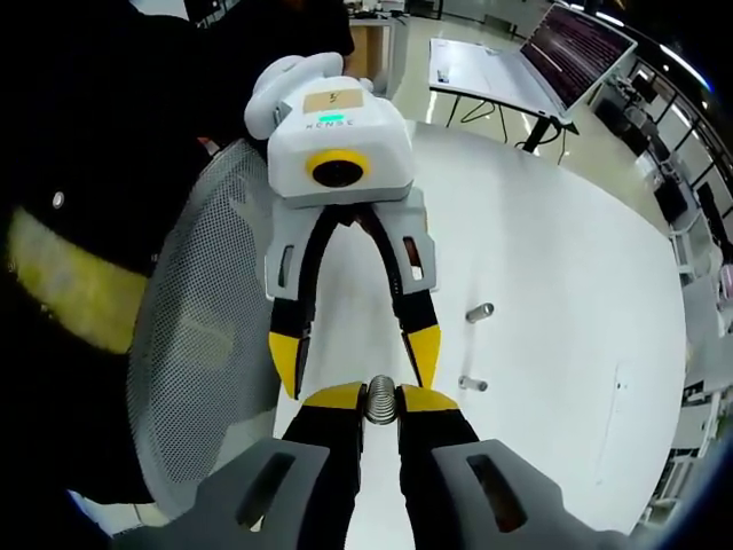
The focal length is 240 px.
- How far off is pixel [447, 164] from whoever took this picture?
- 38.9cm
- How far off is pixel [479, 282] from whoever took this picture?
- 31.5cm
- How far off is pixel [383, 242] from whoever took this picture?
- 15.2cm
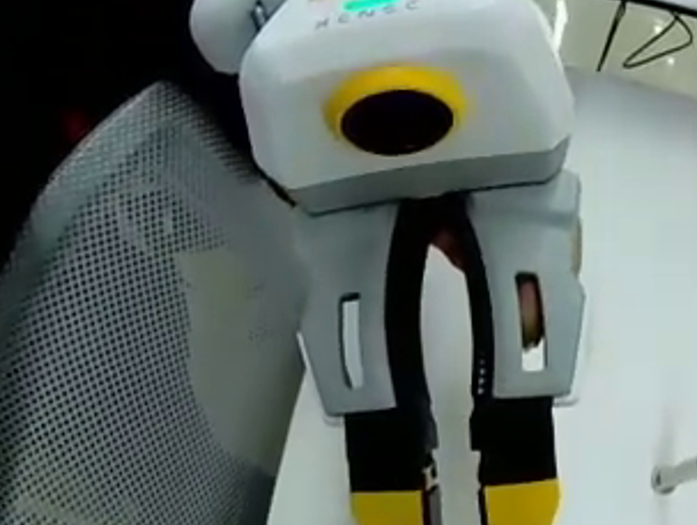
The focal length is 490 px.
- How far off is pixel [254, 321] from whoever took this picture?
- 29.1cm
- How far off is pixel [235, 482] from whoever took this picture?
- 26.7cm
- How far off is pixel [139, 454] from whoever took this picture?
- 21.9cm
